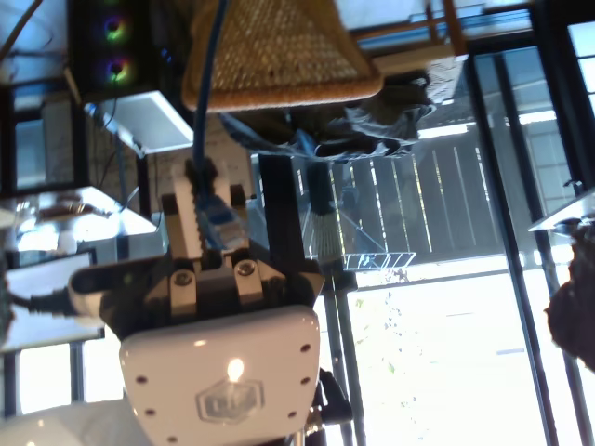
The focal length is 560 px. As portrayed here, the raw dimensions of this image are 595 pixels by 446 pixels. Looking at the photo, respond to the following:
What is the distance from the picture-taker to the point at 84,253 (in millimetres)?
2213

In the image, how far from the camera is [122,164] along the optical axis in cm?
240.0

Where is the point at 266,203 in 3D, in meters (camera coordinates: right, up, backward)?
(-0.141, 0.116, -2.758)

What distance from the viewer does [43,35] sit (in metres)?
2.27

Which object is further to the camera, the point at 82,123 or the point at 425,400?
the point at 425,400

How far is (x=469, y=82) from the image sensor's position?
2.98 meters

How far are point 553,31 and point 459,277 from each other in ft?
3.96

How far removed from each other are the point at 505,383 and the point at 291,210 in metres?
1.30

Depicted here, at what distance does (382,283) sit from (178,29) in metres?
1.62

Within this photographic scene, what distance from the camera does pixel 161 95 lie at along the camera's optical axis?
1.79m

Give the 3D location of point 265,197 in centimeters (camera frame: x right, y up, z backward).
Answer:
(-14.6, 14.3, -276.4)

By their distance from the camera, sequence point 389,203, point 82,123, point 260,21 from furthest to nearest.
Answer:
point 389,203 → point 82,123 → point 260,21

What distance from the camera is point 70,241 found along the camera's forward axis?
2226mm

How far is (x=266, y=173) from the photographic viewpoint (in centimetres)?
277.4

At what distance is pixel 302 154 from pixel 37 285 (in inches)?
45.60

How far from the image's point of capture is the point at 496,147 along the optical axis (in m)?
2.86

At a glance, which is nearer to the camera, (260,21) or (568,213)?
(260,21)
